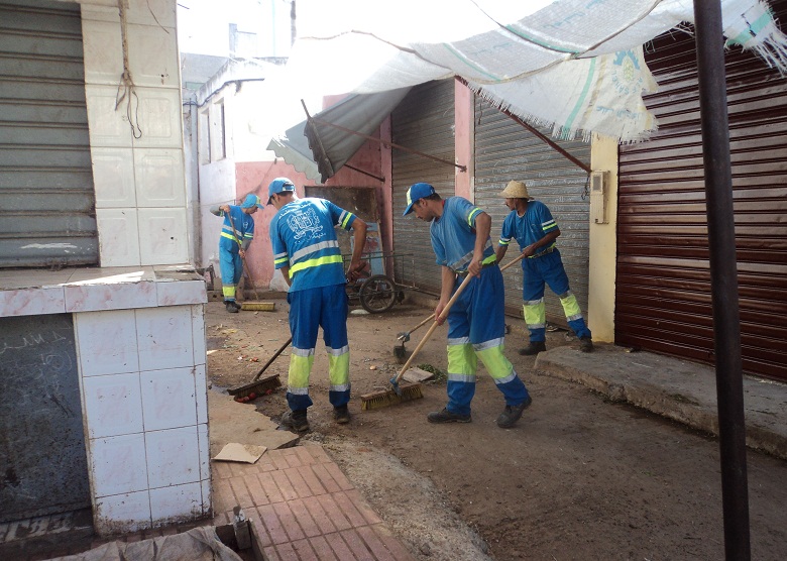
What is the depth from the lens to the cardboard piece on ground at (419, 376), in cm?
575.4
